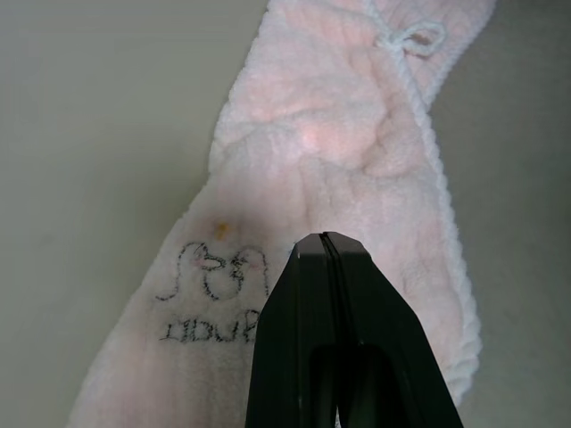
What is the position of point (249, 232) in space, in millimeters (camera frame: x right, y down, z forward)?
(-17, 8, 163)

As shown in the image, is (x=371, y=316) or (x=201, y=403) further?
(x=201, y=403)

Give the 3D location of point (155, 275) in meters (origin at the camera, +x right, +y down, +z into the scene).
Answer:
(-0.055, 0.026, 0.149)

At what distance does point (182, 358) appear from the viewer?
129 millimetres

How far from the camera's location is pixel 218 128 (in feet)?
0.67

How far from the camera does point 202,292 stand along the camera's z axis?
0.476 feet

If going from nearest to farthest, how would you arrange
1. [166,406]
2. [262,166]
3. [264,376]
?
[264,376] → [166,406] → [262,166]

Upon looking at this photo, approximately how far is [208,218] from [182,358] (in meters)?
0.06

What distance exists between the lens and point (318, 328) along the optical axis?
62 mm

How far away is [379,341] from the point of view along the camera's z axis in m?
0.06

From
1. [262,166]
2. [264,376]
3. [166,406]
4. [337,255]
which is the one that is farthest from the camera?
[262,166]

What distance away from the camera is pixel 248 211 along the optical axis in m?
0.17

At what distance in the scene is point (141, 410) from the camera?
11.8cm

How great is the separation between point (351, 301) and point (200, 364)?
3.34 inches

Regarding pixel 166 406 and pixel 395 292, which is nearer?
pixel 395 292

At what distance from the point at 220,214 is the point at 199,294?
0.04m

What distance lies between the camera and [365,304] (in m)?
0.07

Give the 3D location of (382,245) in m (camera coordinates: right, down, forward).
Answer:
(0.045, 0.014, 0.164)

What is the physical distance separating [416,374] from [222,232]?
118 millimetres

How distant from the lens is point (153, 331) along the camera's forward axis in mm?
132

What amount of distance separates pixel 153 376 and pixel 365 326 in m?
0.10

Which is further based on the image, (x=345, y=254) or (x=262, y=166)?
(x=262, y=166)
